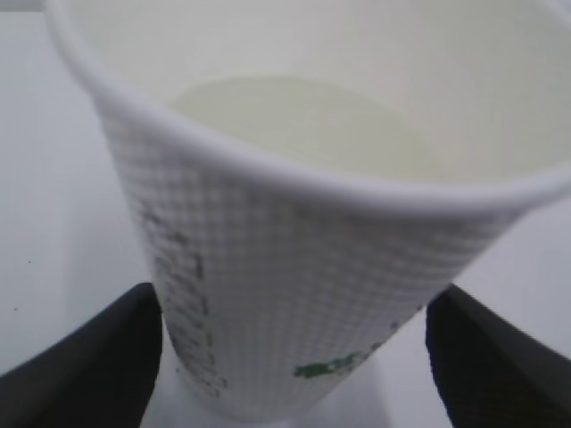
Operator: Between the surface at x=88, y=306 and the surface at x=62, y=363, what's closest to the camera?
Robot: the surface at x=62, y=363
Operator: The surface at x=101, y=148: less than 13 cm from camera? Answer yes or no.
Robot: no
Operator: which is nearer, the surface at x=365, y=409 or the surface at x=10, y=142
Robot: the surface at x=365, y=409
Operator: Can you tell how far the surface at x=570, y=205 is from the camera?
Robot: 23.3 cm
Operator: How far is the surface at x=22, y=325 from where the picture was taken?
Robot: 14.6 cm
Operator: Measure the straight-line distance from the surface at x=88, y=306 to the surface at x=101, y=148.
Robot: 8.6 cm
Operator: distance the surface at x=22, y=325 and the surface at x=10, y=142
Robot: 9.9 cm
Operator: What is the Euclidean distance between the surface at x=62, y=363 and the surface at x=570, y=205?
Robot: 24.6 cm
